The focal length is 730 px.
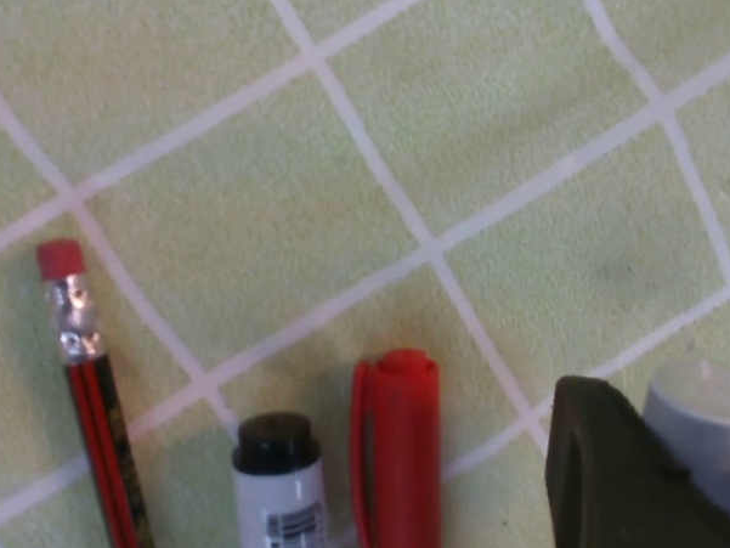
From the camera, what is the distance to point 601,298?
0.456 ft

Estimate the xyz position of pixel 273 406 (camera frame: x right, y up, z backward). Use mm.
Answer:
(-17, -24, -134)

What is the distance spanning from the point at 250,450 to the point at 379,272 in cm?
3.8

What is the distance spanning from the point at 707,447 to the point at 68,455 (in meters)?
0.103

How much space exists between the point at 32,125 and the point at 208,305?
0.134ft

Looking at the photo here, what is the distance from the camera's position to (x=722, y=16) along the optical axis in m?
0.134

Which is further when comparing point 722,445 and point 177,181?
point 177,181

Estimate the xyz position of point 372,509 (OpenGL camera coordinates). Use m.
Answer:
(0.001, -0.044, -0.136)

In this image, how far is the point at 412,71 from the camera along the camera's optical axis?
12.9 cm

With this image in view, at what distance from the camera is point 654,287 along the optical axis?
14.0 centimetres

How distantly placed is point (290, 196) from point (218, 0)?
0.034 m

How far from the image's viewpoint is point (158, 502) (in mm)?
134

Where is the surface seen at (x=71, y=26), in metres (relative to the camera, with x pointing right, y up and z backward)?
(-0.048, 0.040, -0.120)

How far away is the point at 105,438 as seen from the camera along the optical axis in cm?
12.4

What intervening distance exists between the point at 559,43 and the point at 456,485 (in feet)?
0.274

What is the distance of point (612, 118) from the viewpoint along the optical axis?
0.134 meters

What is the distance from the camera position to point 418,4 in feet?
0.418

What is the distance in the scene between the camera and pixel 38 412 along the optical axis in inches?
5.08

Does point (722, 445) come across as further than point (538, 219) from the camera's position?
No

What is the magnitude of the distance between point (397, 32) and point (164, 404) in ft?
0.253
